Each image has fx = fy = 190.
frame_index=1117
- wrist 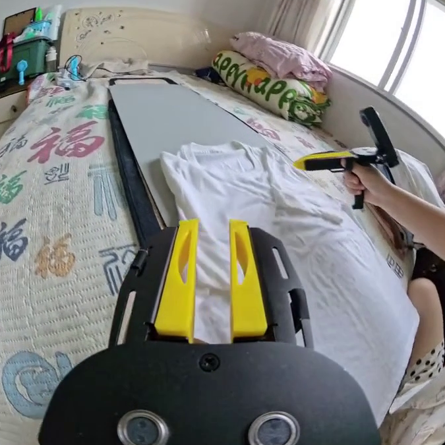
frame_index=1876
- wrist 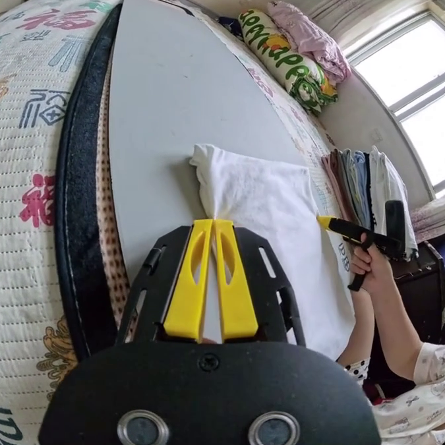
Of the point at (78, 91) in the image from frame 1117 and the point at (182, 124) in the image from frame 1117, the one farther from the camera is the point at (78, 91) in the image from frame 1117.
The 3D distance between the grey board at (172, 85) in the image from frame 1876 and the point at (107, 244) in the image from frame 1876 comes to 31 centimetres.
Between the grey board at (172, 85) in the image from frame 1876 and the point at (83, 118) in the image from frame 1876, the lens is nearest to the point at (83, 118) in the image from frame 1876.
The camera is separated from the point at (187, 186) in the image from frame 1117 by 39 centimetres.
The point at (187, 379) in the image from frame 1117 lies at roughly 4 centimetres from the camera.
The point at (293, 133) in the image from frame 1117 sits 106 centimetres from the camera.
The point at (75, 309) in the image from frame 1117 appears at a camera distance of 19 centimetres.
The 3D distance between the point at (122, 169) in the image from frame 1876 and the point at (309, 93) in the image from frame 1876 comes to 168 centimetres.
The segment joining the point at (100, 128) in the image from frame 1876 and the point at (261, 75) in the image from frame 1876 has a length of 105 centimetres.
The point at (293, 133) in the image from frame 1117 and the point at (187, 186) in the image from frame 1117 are 98 centimetres apart.
